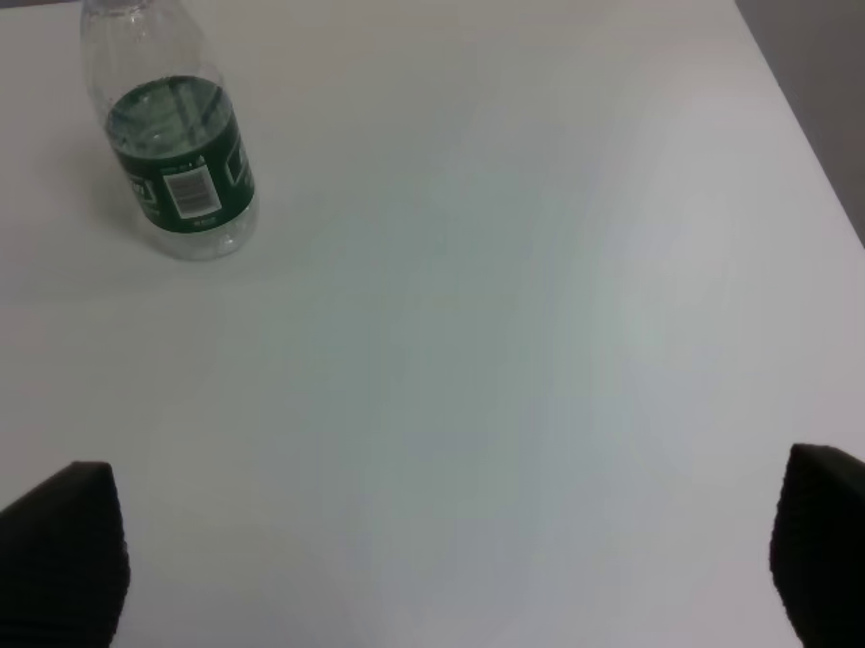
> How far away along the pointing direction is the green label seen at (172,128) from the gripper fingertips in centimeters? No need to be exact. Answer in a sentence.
The green label seen at (172,128) is 28 centimetres ahead.
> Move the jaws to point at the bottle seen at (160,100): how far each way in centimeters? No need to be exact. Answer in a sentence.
You'd go 12 centimetres to the left and 3 centimetres up.
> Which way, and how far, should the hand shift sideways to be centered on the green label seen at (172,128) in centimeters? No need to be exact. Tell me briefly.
About 12 centimetres to the left, I think.
